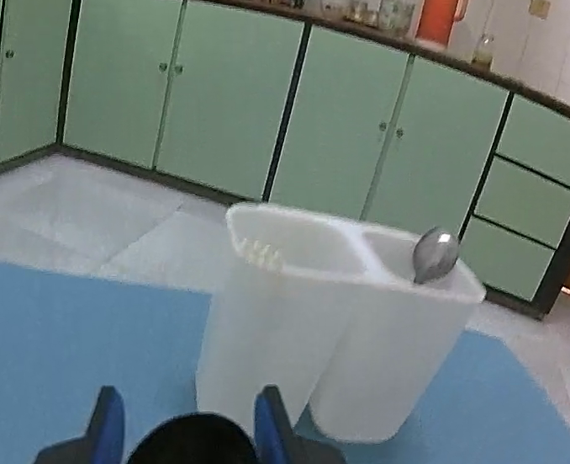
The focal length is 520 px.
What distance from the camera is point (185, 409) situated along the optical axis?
303 mm

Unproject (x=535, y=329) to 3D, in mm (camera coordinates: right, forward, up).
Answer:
(981, 1800, -345)

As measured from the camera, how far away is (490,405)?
400 mm

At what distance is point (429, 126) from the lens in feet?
5.651

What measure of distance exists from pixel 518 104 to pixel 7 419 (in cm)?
176.5

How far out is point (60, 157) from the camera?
2.066 meters

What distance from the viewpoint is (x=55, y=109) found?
1967 mm

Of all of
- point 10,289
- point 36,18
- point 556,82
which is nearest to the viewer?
point 10,289

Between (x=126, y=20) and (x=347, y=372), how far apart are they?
6.202 ft

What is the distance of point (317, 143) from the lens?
1.839 metres

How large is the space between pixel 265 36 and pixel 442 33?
2.069ft

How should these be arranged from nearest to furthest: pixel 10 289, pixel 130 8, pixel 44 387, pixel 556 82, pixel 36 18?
pixel 44 387 < pixel 10 289 < pixel 36 18 < pixel 130 8 < pixel 556 82

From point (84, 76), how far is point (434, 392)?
1972 millimetres

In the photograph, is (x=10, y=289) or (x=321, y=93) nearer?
(x=10, y=289)

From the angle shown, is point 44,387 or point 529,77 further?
point 529,77

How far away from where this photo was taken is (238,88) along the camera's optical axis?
1.837 m

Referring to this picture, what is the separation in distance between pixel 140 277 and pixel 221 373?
3.800ft

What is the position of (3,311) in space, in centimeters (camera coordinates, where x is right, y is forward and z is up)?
(-20.3, 33.3, -5.6)

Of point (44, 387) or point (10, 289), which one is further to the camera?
point (10, 289)

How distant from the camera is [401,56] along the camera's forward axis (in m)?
1.664

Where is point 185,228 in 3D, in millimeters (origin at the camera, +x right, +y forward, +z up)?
(-336, 1732, 13)

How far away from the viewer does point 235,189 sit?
197.6 centimetres

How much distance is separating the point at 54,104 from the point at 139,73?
0.400m
